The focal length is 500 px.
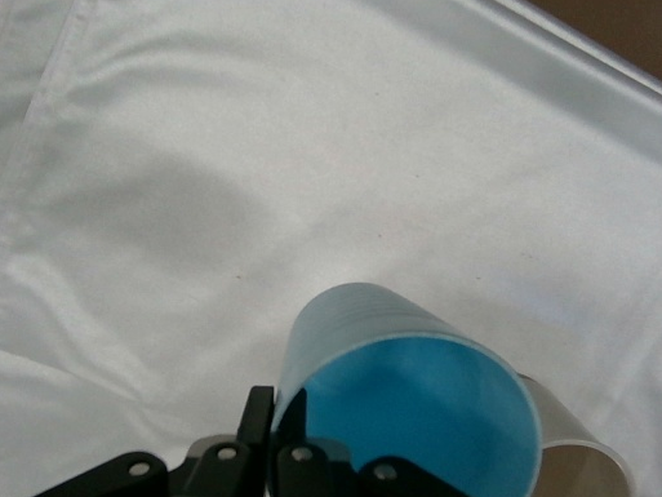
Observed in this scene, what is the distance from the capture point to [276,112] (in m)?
0.324

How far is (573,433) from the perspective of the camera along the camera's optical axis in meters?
0.306

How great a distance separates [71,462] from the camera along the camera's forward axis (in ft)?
1.232

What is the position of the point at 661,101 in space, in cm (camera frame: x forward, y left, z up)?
(33.6, -21.7, 9.7)

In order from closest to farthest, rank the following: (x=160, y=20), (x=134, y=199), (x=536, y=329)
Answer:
(x=160, y=20) < (x=134, y=199) < (x=536, y=329)

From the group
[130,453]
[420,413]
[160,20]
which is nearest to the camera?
[130,453]

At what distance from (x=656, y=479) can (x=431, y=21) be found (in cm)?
39.4

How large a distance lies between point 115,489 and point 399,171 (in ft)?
0.897

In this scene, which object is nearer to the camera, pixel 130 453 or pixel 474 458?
pixel 130 453

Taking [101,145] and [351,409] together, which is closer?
[351,409]

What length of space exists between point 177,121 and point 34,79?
0.311 ft

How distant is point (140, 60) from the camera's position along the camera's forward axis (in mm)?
311

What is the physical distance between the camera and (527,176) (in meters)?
0.345

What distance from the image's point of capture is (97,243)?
33.7cm

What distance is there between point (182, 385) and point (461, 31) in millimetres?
311

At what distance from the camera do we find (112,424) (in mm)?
370

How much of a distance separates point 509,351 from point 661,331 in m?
0.114

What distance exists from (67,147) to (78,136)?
11 millimetres

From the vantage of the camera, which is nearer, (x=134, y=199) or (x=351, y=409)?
(x=351, y=409)

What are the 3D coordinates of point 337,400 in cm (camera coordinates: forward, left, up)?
(22.0, -0.3, -6.7)

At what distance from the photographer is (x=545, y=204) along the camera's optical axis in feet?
1.150

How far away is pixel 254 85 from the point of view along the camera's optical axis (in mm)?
319

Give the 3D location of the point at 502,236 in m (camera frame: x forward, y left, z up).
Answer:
(0.354, -0.119, 0.008)
